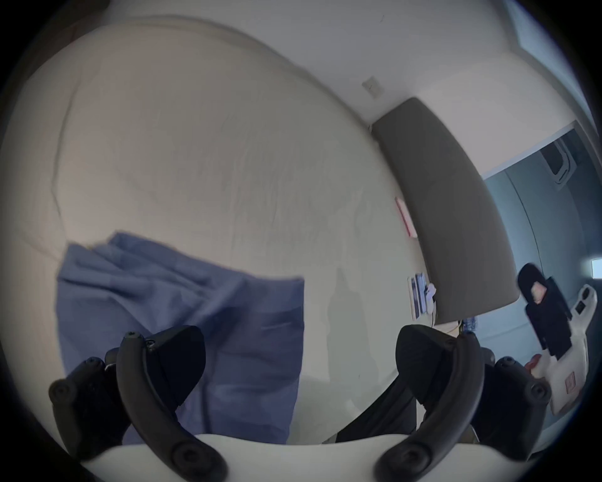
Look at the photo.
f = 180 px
Q: When you look at this photo, can you tell me which of the two, pixel (153, 234) or pixel (320, 157), is positioned farther away from the camera that took it? Reply in plain English.
A: Pixel (320, 157) is further.
Q: Which is closer: pixel (369, 107), pixel (292, 322)? Reply in plain English.
A: I'd say pixel (292, 322).
Q: Pixel (381, 134) is how far from the camera? A rough figure will do. Reply in plain English.
A: It's 111 cm away.
